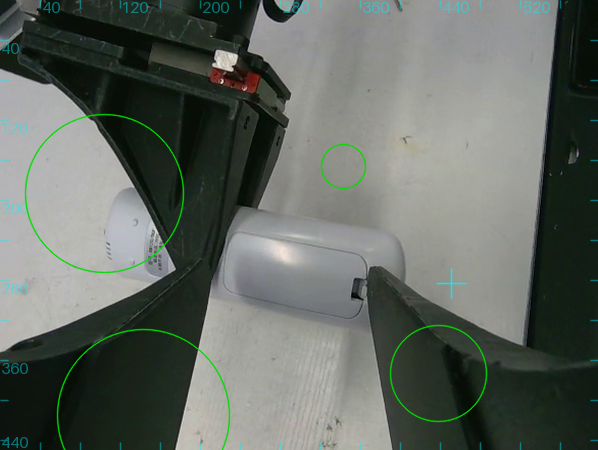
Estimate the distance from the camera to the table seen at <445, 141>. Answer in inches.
13 inches
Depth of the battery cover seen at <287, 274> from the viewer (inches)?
7 inches
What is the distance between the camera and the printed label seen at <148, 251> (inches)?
7 inches
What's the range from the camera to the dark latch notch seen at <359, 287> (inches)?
6 inches
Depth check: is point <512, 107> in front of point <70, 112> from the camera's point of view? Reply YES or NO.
YES
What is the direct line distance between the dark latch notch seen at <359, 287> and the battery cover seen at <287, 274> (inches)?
1 inch
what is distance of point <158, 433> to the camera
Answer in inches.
4 inches
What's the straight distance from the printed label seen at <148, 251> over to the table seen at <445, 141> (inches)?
10 inches
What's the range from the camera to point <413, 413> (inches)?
4 inches
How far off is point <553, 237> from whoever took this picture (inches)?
11 inches
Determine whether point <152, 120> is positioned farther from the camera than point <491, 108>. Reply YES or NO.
NO
